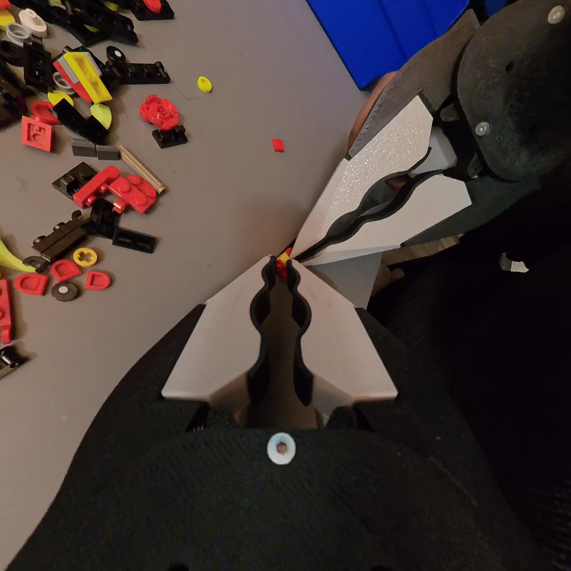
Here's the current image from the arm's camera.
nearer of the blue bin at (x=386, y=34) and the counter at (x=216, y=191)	The counter
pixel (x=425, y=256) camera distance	398 millimetres
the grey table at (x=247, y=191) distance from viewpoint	156 millimetres
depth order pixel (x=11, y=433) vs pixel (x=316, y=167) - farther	Pixel (x=316, y=167)
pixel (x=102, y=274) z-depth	101 millimetres
